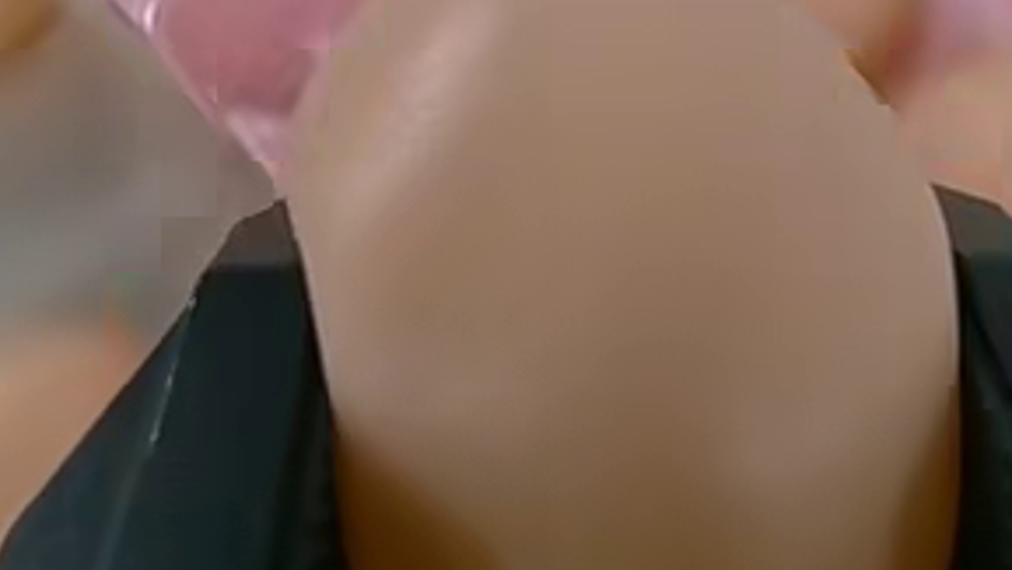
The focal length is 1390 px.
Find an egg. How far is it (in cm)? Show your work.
Position in the image: (625, 337)
Endpoints: (334, 405), (955, 297)
Span in the image = √((955 − 334)² + (405 − 297)²) = 630 px
Actual span ≈ 3.2 cm
Depth = focal length × actual span ÷ span in the image = 1390 × 3.2 ÷ 630 = 7.1 cm
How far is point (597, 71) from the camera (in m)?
0.071
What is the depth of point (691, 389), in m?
0.066
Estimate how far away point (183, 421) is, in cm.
6.4
